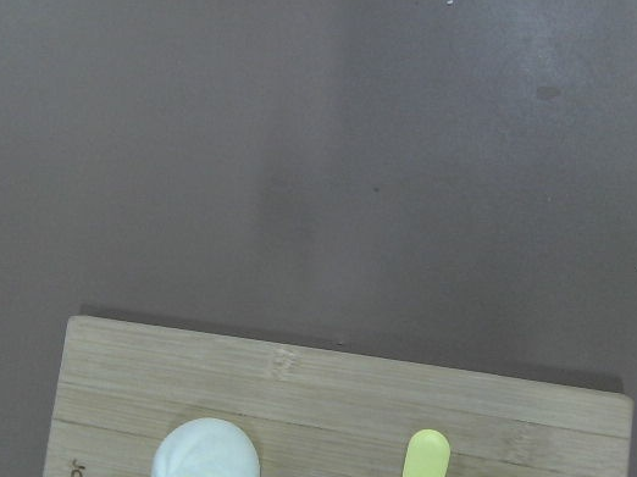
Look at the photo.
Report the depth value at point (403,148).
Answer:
Around 34.2 cm
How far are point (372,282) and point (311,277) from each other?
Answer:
Around 3.8 cm
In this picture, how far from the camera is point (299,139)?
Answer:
Around 35.8 cm
